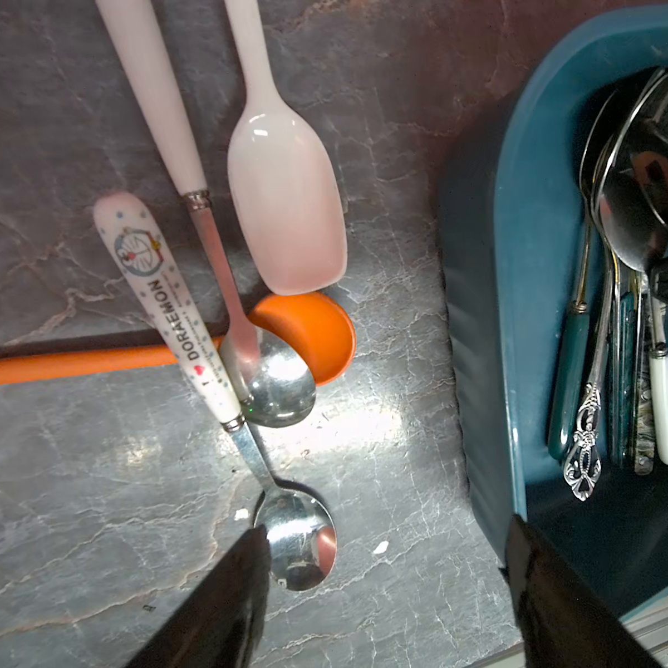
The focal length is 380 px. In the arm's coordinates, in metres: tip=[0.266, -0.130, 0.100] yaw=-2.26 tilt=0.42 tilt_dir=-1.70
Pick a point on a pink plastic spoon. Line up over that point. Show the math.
Pink plastic spoon: pixel (285, 202)
Spot straight below the gripper: (324, 400)
Offset right in the picture ≈ -0.013 m
Offset up in the picture ≈ 0.082 m
Picture right, in the arm's axes = (cos(yaw), sin(yaw)) = (cos(-2.26), sin(-2.26)) = (-0.636, -0.772)
Picture up, in the arm's axes = (-sin(yaw), cos(yaw)) = (0.772, -0.636)
Move = offset right * picture right + offset up * picture up = -0.013 * (-0.636, -0.772) + 0.082 * (0.772, -0.636) = (0.072, -0.042) m
Goal = tip + move = (0.266, -0.130) + (0.072, -0.042) = (0.338, -0.172) m
Length of the move = sqrt(0.072^2 + (-0.042)^2) = 0.083 m
Lined up before the move (within 0.02 m)? 0.083 >= 0.02, so no
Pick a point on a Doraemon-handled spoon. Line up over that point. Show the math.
Doraemon-handled spoon: pixel (161, 290)
Spot straight below the gripper: (324, 400)
Offset right in the picture ≈ -0.054 m
Offset up in the picture ≈ 0.055 m
Picture right, in the arm's axes = (cos(yaw), sin(yaw)) = (cos(-2.26), sin(-2.26)) = (-0.636, -0.772)
Picture up, in the arm's axes = (-sin(yaw), cos(yaw)) = (0.772, -0.636)
Move = offset right * picture right + offset up * picture up = -0.054 * (-0.636, -0.772) + 0.055 * (0.772, -0.636) = (0.077, 0.007) m
Goal = tip + move = (0.266, -0.130) + (0.077, 0.007) = (0.343, -0.123) m
Length of the move = sqrt(0.077^2 + 0.007^2) = 0.077 m
Lined up before the move (within 0.02 m)? 0.077 >= 0.02, so no
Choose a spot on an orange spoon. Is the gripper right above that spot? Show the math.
Orange spoon: pixel (312, 330)
Spot straight below the gripper: (324, 400)
Offset right in the picture ≈ -0.006 m
Offset up in the picture ≈ 0.035 m
Picture right, in the arm's axes = (cos(yaw), sin(yaw)) = (cos(-2.26), sin(-2.26)) = (-0.636, -0.772)
Picture up, in the arm's axes = (-sin(yaw), cos(yaw)) = (0.772, -0.636)
Move = offset right * picture right + offset up * picture up = -0.006 * (-0.636, -0.772) + 0.035 * (0.772, -0.636) = (0.031, -0.018) m
Goal = tip + move = (0.266, -0.130) + (0.031, -0.018) = (0.297, -0.148) m
Length of the move = sqrt(0.031^2 + (-0.018)^2) = 0.036 m
Lined up (within 0.02 m)? 0.036 >= 0.02, so no
